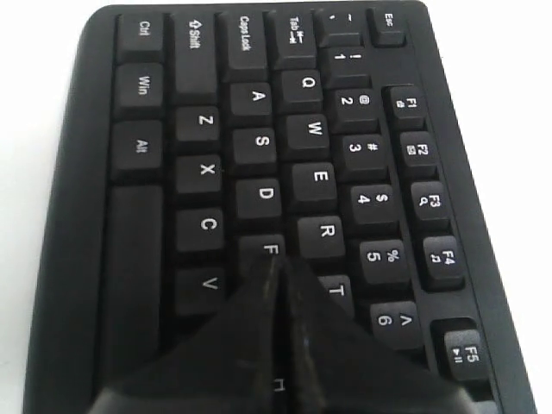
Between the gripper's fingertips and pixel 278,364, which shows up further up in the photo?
In the photo, the gripper's fingertips appear further up.
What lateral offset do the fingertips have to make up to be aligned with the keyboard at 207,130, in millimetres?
Probably 24 millimetres left.
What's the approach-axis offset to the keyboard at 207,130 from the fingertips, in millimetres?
About 44 millimetres along the axis.
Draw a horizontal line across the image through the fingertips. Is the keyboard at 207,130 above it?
Yes.
